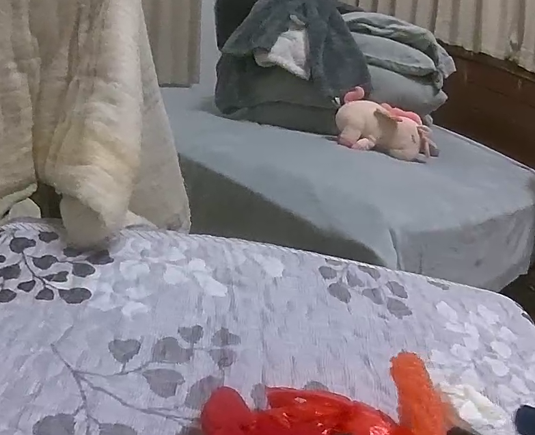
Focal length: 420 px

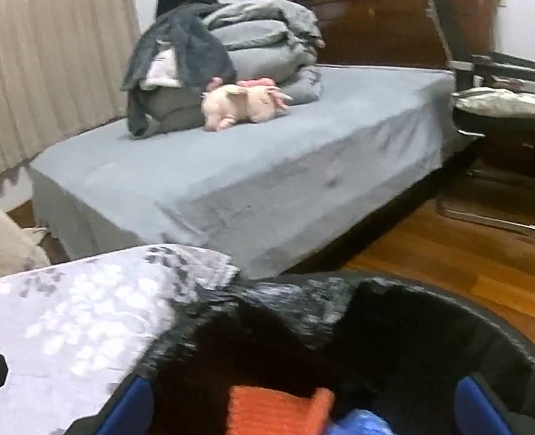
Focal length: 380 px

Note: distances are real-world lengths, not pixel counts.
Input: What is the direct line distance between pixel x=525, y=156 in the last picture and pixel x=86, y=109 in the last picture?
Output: 2765 mm.
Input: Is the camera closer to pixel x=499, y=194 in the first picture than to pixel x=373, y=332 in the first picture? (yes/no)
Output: No.
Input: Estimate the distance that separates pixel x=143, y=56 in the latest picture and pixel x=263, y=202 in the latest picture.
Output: 934 mm.
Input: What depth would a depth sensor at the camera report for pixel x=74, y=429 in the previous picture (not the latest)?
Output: 176 mm.
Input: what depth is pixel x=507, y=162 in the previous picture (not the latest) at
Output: 1865 mm.
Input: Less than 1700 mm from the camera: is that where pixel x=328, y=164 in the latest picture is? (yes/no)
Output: Yes.
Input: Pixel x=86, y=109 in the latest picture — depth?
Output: 2461 mm.
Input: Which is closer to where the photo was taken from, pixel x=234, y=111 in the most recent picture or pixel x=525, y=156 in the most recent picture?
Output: Pixel x=234, y=111 in the most recent picture.
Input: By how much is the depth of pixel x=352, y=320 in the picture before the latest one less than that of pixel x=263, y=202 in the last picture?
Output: 616 mm.
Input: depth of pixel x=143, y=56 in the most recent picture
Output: 1403 mm.
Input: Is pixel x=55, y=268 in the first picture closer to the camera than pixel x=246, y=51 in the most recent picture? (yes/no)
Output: Yes.
